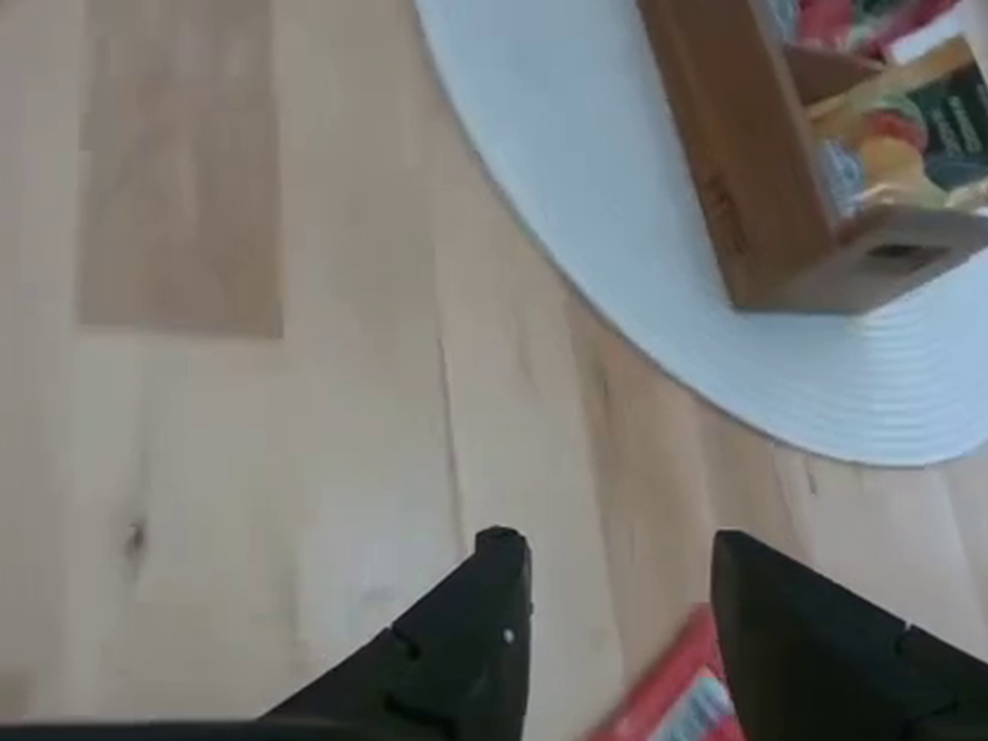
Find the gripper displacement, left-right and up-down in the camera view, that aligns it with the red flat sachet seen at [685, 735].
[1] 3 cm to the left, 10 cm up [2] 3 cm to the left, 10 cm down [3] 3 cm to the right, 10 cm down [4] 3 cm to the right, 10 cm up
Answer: 3
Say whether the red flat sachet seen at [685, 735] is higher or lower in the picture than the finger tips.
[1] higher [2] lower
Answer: 2
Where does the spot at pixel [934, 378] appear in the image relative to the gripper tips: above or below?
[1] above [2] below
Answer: 1
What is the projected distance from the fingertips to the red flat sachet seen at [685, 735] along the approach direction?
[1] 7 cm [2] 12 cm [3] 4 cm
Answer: 1
